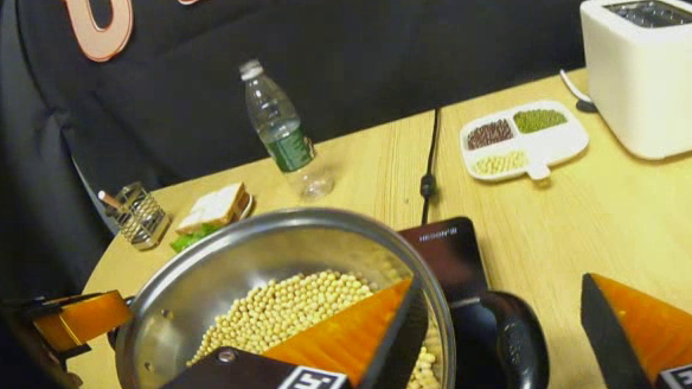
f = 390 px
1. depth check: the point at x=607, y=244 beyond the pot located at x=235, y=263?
no
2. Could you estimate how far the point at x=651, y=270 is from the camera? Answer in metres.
0.22 metres
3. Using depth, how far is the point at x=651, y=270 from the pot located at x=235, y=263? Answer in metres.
0.36 metres
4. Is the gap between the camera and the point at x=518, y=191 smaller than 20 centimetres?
no
